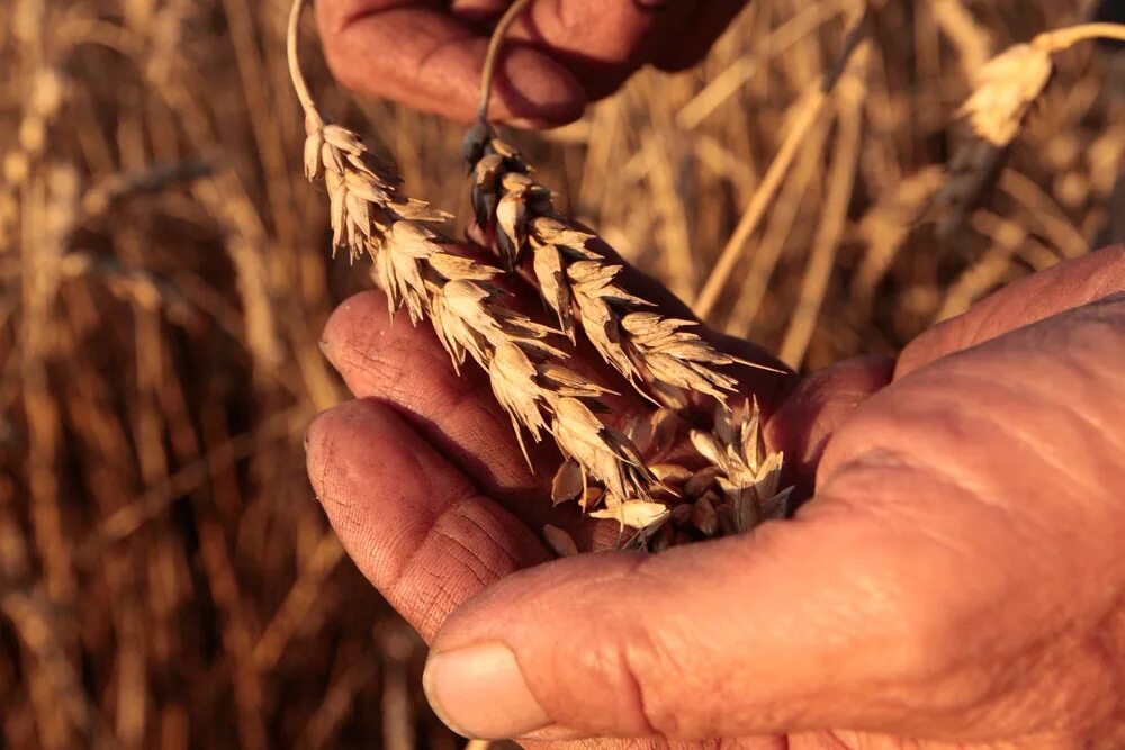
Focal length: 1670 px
<question>Tell me the width of the wheat husk at (586, 281) in the real world.</question>
<answer>about 15 mm</answer>
<question>Please tell me how long the wheat husk at (586, 281) is.</question>
<answer>about 68 mm</answer>
